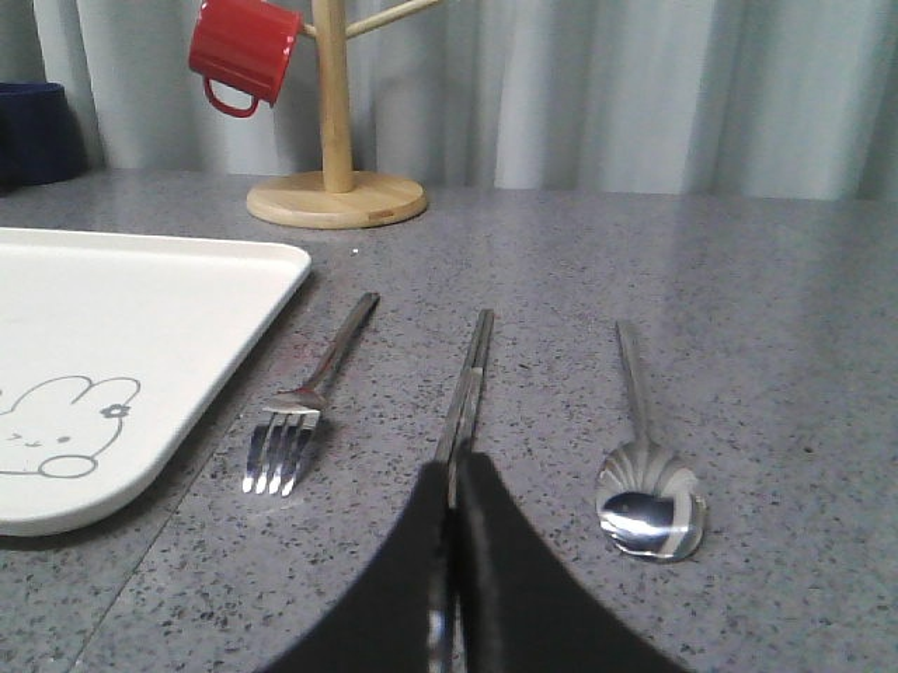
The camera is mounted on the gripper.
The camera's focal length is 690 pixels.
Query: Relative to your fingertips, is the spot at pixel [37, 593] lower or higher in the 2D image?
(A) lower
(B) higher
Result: A
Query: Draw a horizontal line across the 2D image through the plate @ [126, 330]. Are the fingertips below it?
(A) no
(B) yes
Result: B
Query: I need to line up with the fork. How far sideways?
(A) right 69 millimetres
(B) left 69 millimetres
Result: B
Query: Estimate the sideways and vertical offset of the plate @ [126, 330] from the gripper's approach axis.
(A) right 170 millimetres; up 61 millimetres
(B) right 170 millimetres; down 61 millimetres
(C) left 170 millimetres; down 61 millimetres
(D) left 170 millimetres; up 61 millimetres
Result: C
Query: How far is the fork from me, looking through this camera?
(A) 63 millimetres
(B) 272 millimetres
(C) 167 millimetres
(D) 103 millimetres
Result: B
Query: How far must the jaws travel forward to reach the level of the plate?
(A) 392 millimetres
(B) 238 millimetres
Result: B
